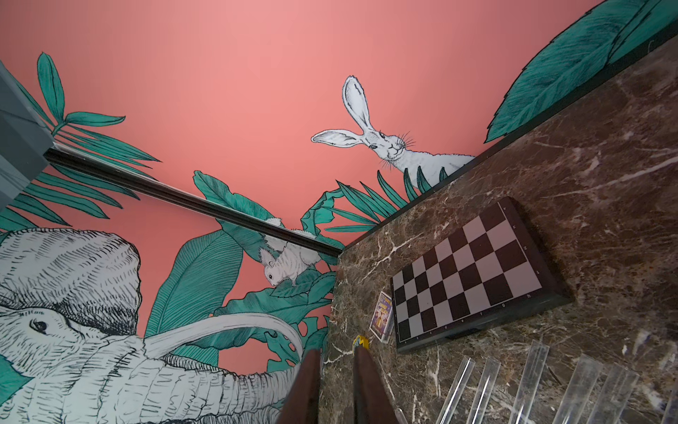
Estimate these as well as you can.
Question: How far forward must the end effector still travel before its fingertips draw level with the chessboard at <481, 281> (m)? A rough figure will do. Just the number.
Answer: 0.20

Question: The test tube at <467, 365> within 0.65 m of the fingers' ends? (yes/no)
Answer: yes

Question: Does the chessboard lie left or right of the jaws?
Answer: right

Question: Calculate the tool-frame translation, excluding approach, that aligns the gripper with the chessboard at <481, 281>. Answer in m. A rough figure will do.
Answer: right: 0.21, down: 0.14

